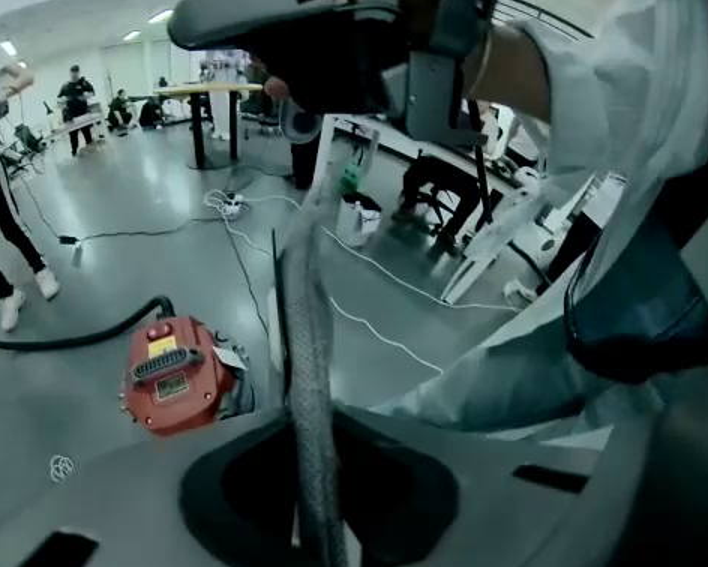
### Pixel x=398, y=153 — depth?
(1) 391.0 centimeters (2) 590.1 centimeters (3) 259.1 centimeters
(1)

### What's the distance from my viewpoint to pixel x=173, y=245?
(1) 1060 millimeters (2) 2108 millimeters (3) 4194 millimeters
(1)

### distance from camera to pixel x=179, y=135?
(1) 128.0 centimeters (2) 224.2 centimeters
(2)

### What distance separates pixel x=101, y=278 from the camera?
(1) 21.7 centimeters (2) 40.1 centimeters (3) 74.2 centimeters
(3)

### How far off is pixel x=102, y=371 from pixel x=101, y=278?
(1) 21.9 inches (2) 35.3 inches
(1)

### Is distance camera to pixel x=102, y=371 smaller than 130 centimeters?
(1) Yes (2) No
(1)

